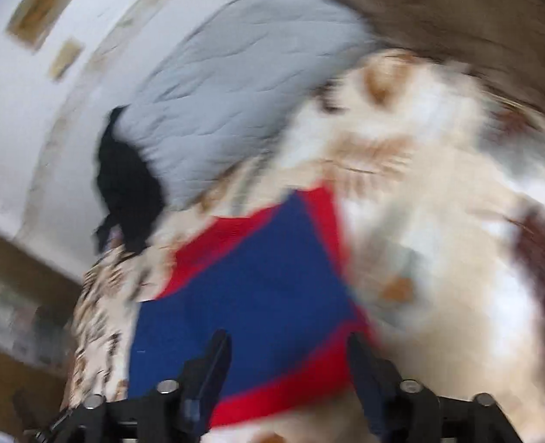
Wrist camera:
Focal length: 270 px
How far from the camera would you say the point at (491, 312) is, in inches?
4.8 in.
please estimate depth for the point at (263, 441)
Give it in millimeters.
169 mm.
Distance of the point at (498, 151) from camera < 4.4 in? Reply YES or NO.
NO.
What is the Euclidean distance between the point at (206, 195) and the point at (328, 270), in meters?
0.399 m.
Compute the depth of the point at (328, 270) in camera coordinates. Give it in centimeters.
23.2 cm.
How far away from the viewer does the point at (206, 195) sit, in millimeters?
566 mm.
